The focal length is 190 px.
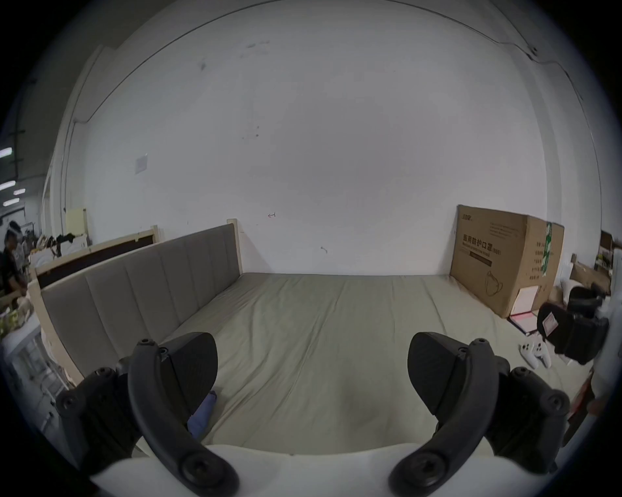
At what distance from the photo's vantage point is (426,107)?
841 millimetres

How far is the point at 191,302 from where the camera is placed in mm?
721

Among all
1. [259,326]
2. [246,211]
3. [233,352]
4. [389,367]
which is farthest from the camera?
[246,211]

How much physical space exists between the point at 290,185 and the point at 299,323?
0.804 metres

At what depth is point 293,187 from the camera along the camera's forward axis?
110.6 centimetres

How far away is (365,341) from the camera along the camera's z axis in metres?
0.576

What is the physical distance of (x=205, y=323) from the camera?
0.660 metres

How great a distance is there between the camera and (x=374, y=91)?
0.870m

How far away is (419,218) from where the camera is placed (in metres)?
1.052

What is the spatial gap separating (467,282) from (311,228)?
1.065m

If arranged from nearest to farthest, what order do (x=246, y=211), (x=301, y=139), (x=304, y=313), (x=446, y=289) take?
(x=304, y=313) → (x=446, y=289) → (x=301, y=139) → (x=246, y=211)

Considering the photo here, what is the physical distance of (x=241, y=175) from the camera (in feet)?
3.685

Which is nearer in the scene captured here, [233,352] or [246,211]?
[233,352]

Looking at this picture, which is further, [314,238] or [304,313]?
[314,238]

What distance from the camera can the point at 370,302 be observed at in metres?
0.830

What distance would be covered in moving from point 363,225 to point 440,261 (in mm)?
631

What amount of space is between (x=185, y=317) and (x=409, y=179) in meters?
1.417

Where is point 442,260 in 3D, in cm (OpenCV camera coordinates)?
(91.9, 8.1, 109.4)

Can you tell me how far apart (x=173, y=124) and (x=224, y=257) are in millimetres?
1290

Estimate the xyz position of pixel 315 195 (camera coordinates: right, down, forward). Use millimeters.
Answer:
(25, -321, 1103)

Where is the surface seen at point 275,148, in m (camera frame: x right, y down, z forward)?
(-0.226, -0.634, 1.054)

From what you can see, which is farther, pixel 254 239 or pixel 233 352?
pixel 254 239

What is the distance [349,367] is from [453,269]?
108.2 centimetres
